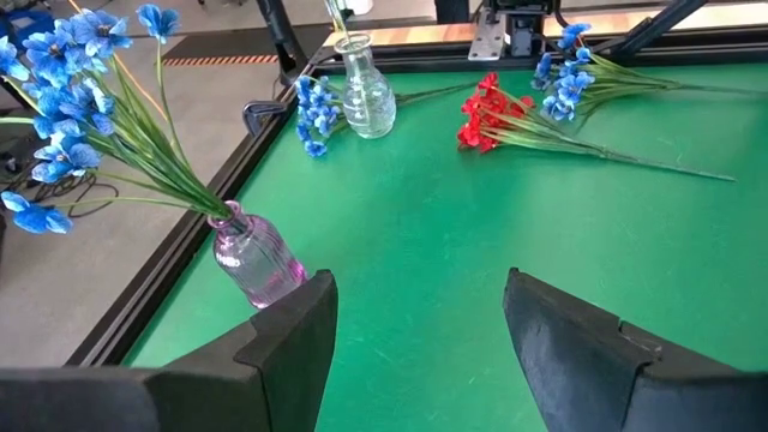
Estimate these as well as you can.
Quick one: left or right to line the gripper up with the blue flower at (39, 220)? left
Does a 10 inches forward stroke of the gripper carry the fingertips past the blue flower? yep
Hey, the gripper's getting a bit close to the blue bloom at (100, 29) — which way should it scoot sideways to back off? right
